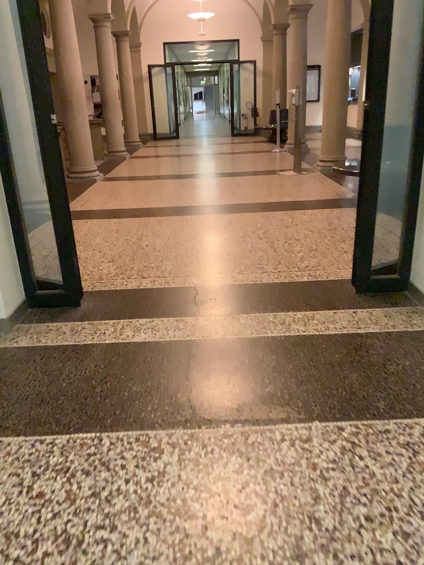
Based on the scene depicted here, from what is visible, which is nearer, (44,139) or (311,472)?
(311,472)

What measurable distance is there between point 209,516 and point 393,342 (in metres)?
1.44

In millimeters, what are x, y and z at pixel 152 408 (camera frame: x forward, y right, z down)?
(2016, -251, 565)

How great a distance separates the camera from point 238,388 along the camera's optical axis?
83.6 inches

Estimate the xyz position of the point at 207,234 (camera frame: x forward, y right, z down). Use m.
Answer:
(4.51, -0.03, -0.41)

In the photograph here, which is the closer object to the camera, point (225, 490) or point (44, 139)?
point (225, 490)

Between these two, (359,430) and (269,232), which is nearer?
(359,430)

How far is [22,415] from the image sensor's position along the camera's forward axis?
201 cm

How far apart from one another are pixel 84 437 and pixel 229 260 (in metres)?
2.18

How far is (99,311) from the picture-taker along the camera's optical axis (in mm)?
2971

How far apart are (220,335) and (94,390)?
2.57 ft

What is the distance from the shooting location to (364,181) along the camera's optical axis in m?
2.89

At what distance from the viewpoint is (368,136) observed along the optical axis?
2.76 meters

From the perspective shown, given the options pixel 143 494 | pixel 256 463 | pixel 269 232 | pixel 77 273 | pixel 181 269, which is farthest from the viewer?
pixel 269 232

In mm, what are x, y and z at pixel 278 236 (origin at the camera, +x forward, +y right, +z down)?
(4367, 623, -372)

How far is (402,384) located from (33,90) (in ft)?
7.91

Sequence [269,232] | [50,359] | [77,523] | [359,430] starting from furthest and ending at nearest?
[269,232], [50,359], [359,430], [77,523]

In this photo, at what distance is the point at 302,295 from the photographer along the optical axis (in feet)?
10.1

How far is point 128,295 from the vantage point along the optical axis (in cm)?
319

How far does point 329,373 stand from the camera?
7.27 feet

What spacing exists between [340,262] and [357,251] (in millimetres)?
626

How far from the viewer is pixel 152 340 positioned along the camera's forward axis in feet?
8.57

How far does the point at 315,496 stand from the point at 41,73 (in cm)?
247
